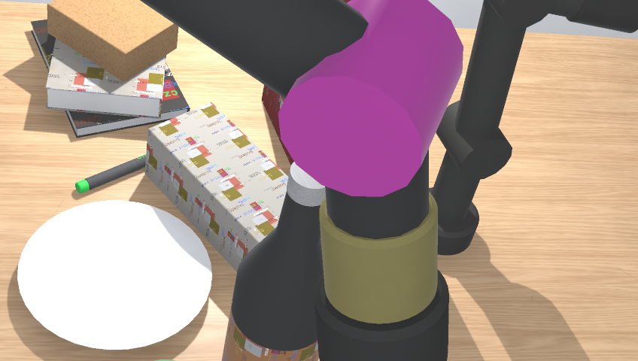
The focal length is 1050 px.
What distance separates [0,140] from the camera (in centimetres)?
108.7

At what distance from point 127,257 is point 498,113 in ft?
1.225

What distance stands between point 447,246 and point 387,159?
0.595 m

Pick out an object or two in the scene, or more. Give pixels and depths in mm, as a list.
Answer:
- bottle (281, 283): 743 mm

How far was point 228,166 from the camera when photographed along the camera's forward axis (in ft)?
3.354

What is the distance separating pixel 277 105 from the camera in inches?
45.13

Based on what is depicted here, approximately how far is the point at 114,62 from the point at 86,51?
0.041 metres

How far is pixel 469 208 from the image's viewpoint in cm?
108.0

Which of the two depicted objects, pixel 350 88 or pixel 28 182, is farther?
pixel 28 182

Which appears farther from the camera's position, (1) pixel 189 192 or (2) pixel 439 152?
(2) pixel 439 152

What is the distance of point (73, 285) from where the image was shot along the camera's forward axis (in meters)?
0.969

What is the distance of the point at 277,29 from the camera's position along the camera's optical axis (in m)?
0.471

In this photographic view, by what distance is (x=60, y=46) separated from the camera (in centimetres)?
113.8

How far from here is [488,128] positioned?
96.6cm

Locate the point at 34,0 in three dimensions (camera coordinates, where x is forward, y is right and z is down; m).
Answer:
(1.424, -0.385, -0.244)

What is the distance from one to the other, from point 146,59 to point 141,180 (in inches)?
5.43

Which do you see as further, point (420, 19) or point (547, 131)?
point (547, 131)

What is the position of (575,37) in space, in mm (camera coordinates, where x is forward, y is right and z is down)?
(1386, 338, -189)
